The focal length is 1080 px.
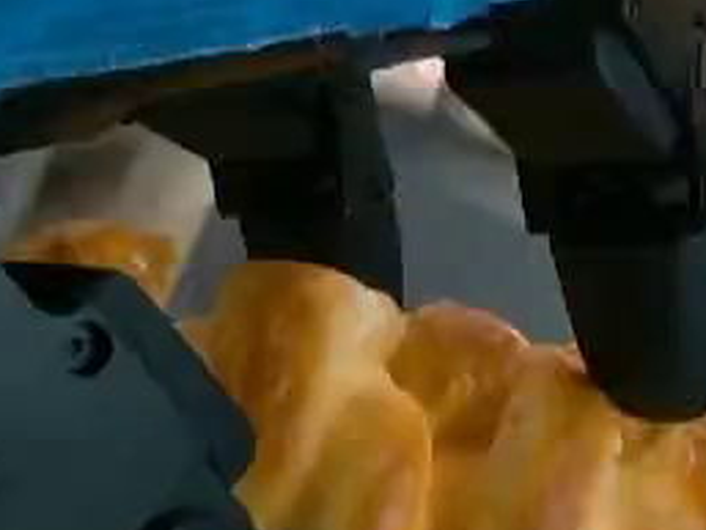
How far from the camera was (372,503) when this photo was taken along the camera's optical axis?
111mm

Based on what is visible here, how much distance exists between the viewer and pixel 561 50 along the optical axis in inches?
4.16

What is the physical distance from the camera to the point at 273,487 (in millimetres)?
112

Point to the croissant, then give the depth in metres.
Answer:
(476, 514), 0.117 metres

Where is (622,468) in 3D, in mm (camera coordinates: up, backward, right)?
(-24, -125, 31)

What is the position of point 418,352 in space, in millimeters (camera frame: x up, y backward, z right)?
(-10, -127, 8)

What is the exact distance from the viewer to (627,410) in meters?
0.13

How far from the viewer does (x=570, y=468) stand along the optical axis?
120 millimetres

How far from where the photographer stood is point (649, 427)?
128 millimetres

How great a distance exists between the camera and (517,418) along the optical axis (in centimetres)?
12.3

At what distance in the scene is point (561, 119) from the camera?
0.12 metres
